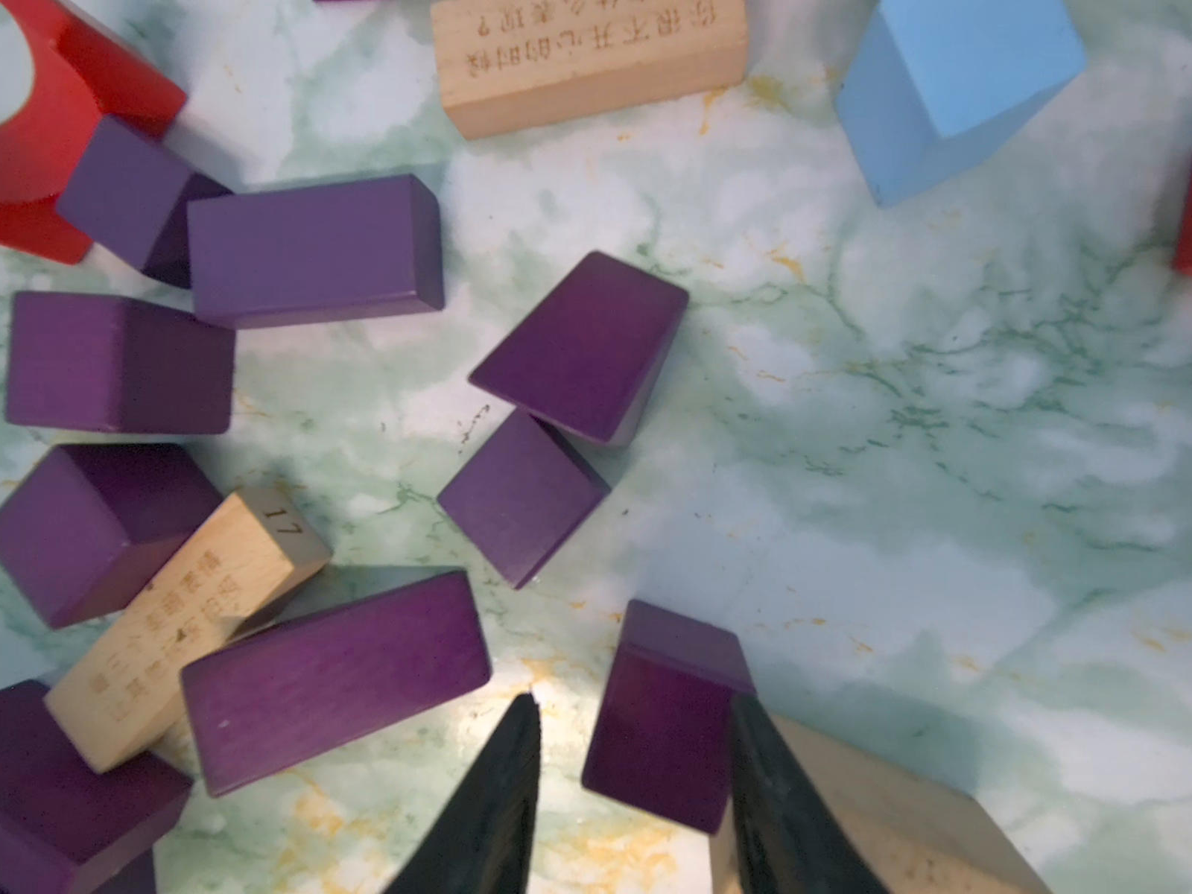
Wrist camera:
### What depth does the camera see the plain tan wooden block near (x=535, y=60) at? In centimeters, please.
12.2 centimeters

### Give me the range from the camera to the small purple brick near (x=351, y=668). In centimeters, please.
12.2 centimeters

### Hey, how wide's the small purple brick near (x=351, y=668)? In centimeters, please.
3.0 centimeters

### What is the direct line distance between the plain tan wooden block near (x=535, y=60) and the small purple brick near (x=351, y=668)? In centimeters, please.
14.6 centimeters

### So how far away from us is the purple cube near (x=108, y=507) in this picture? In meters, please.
0.115 meters

